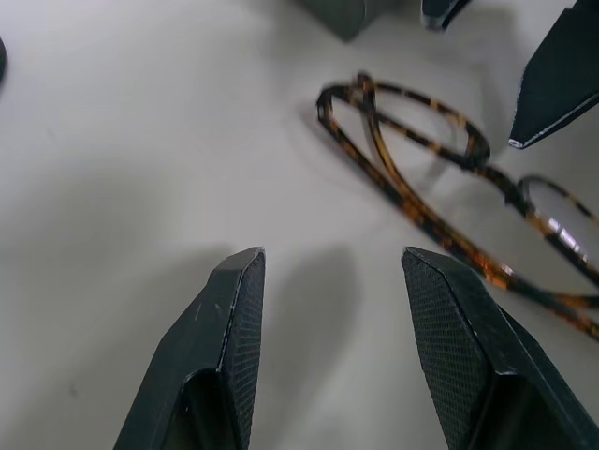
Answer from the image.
Question: Judging by depth only, is the point at (337, 27) nearer to the viewer than the point at (460, 246)? Answer yes or no.
Answer: No

Question: Judging by depth only, is the point at (286, 82) nearer to the viewer than the point at (416, 290)? Answer yes or no.
Answer: No

Question: Judging by depth only, is the point at (255, 380) nearer to the viewer than the point at (307, 338)? Answer yes or no.
Answer: Yes

Question: Between the point at (286, 82) and the point at (416, 290), how far is it (centimetres)? Just the number.
Answer: 9

